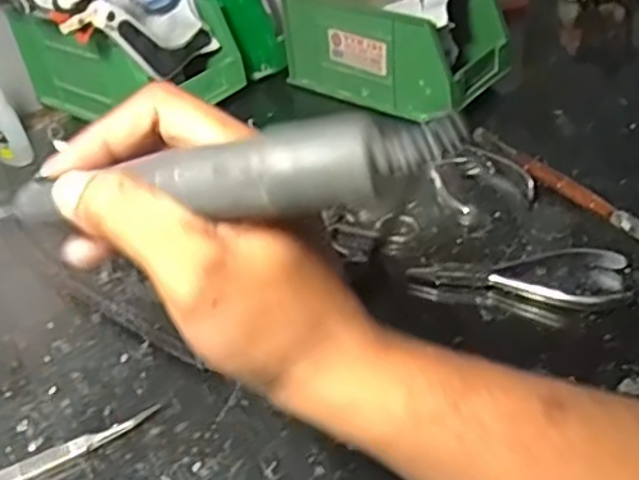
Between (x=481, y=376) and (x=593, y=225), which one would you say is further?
(x=593, y=225)

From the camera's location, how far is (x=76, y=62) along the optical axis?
613 mm

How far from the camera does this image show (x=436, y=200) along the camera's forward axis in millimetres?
511

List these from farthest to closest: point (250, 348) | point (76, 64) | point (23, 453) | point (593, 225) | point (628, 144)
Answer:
point (76, 64), point (628, 144), point (593, 225), point (23, 453), point (250, 348)

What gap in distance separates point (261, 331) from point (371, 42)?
40.3cm

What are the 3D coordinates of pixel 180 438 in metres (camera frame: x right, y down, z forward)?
(-0.069, 0.098, 0.375)

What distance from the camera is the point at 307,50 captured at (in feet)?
2.13

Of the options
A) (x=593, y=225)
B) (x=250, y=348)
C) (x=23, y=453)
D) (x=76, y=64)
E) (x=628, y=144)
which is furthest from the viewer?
(x=76, y=64)

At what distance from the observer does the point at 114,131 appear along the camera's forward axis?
273 millimetres

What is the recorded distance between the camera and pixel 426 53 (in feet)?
1.85

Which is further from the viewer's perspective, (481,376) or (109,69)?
(109,69)

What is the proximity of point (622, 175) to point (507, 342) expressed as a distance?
19.2 centimetres

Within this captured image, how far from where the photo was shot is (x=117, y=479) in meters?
0.36

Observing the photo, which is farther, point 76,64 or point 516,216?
point 76,64

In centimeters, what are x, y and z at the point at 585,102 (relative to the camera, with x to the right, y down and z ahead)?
(29.9, -15.5, 82.8)

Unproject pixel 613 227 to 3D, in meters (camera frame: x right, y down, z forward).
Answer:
(0.188, -0.008, 0.471)

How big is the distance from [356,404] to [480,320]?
0.587 feet

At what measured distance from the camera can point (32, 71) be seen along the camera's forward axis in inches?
25.91

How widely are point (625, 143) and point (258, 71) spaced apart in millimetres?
322

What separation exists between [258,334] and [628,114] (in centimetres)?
44.9

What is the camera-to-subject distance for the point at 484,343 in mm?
410

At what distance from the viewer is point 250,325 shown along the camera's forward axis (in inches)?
9.88

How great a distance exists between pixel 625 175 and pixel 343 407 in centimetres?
35.2
